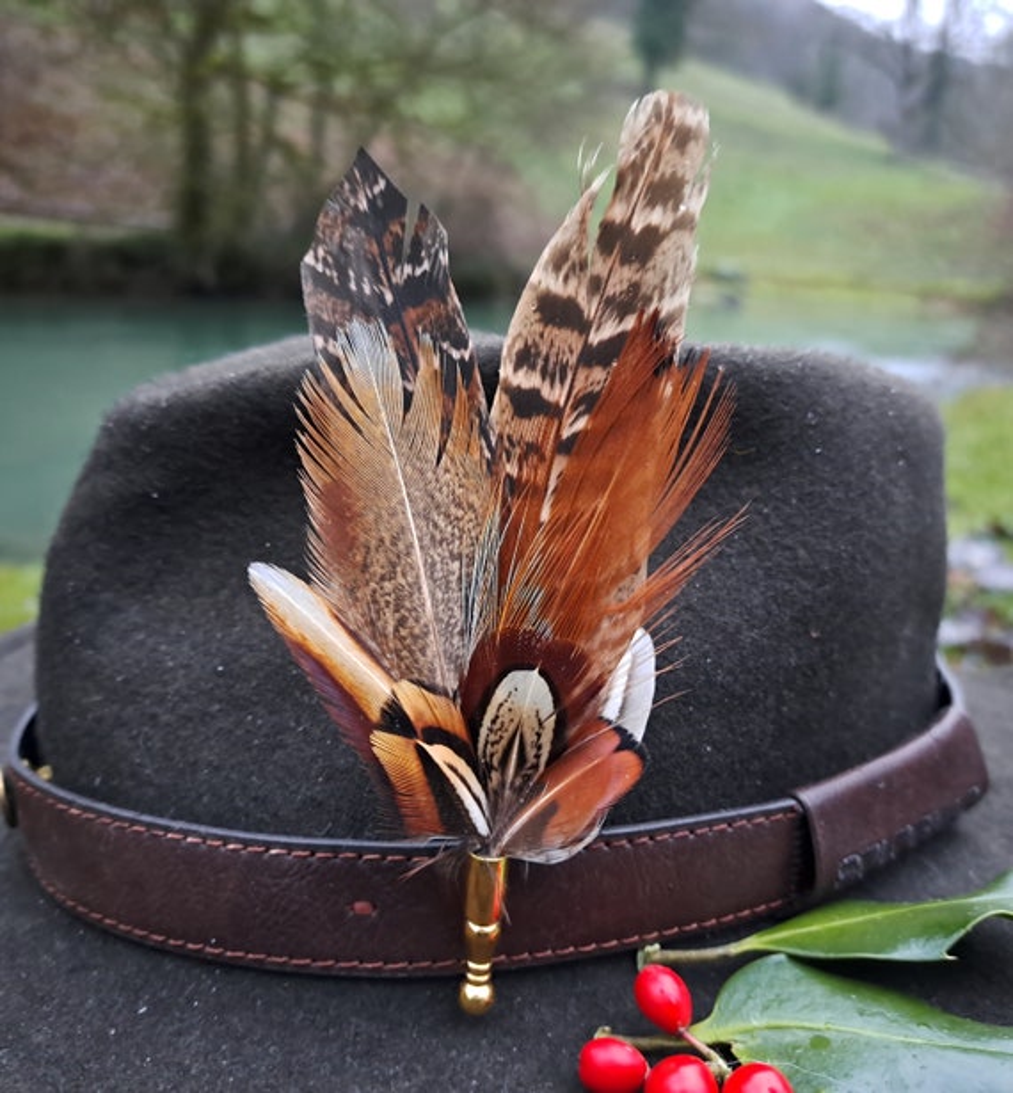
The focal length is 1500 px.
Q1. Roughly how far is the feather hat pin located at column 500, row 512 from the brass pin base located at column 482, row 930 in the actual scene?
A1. Close to 74 millimetres.

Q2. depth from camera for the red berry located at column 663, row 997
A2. The depth is 260 millimetres.

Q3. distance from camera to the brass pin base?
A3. Approximately 264 millimetres.

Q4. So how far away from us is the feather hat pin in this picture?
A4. I'd say 254 millimetres.

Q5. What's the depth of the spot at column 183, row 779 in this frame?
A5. About 287 millimetres from the camera.

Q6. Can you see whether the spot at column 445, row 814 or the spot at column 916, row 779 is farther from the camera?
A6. The spot at column 916, row 779 is more distant.

